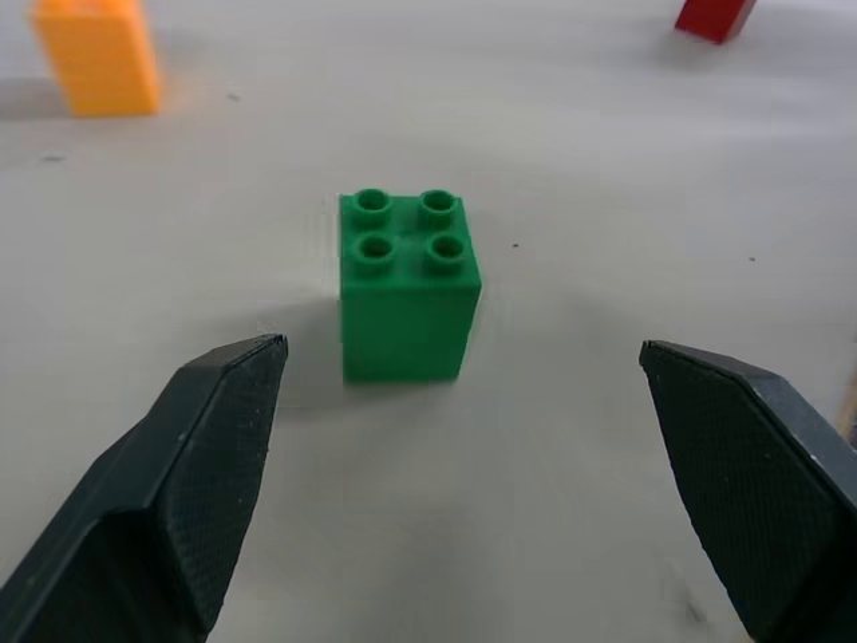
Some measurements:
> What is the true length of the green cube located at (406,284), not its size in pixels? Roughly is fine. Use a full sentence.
Taking its longest dimension, the green cube located at (406,284) measures about 5 cm.
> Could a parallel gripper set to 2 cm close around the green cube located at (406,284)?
no
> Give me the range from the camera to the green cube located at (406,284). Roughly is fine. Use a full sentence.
The green cube located at (406,284) is at a depth of 12 cm.
